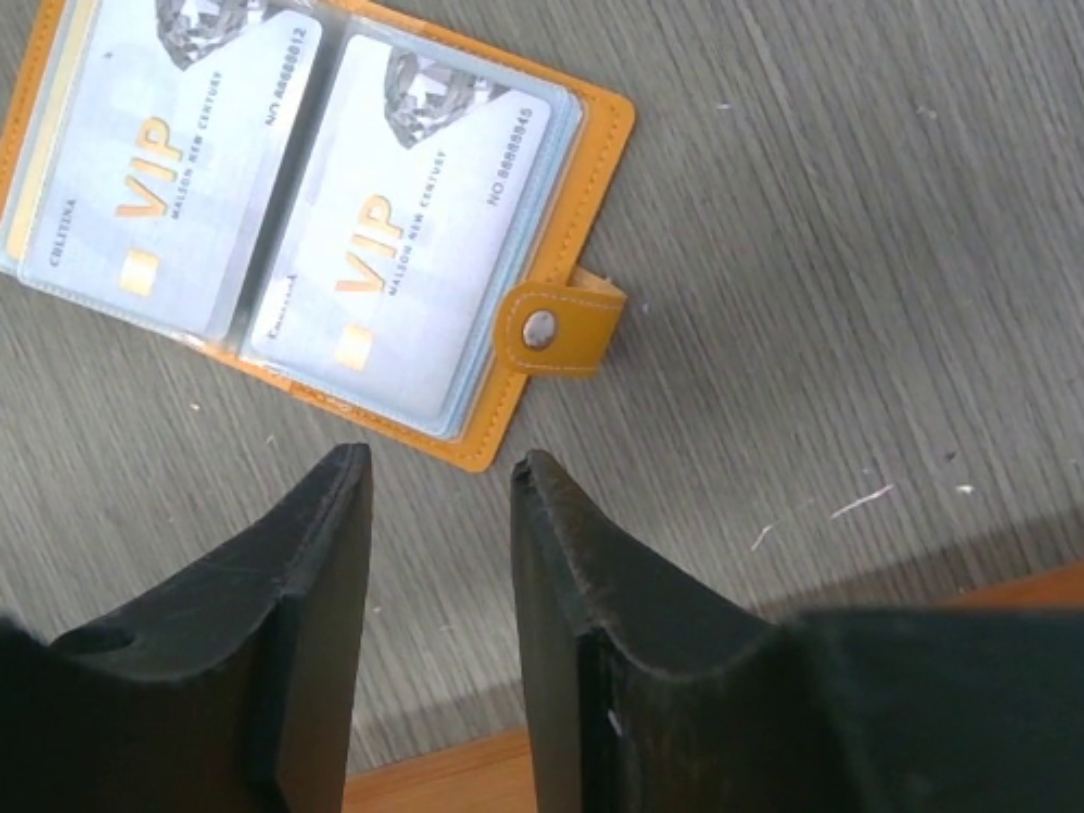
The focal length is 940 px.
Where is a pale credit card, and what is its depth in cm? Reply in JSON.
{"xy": [429, 131], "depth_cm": 23.2}
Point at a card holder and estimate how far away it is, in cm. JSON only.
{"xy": [300, 179], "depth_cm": 23.9}
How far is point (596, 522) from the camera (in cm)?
10.9
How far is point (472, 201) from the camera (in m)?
0.233
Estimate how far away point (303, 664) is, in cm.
8.2
